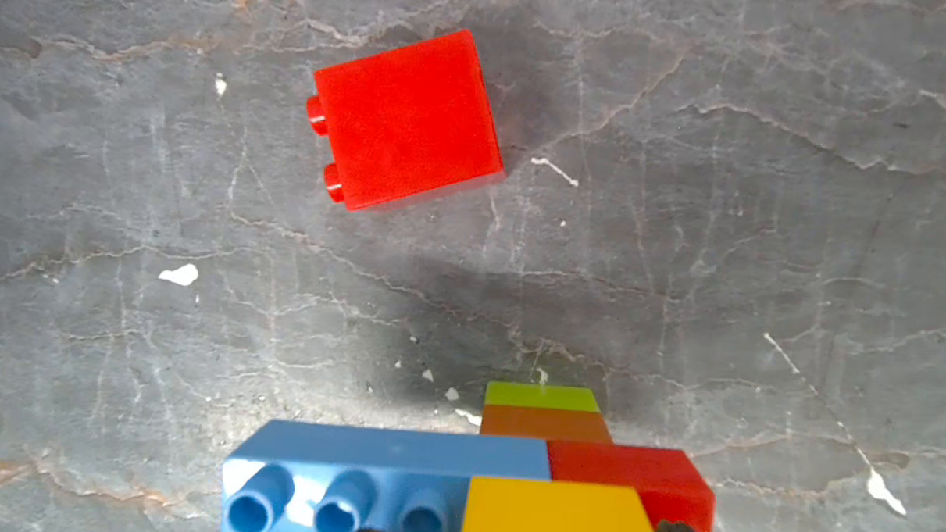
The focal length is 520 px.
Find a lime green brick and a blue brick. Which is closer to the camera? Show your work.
Lime green brick: pixel (507, 394), depth ~ 15.1 cm
Blue brick: pixel (314, 481), depth ~ 10.3 cm
Depths: 10.3 < 15.1
Closer: blue brick
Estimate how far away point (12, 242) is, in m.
0.158
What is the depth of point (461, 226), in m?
0.156
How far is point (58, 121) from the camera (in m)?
0.156
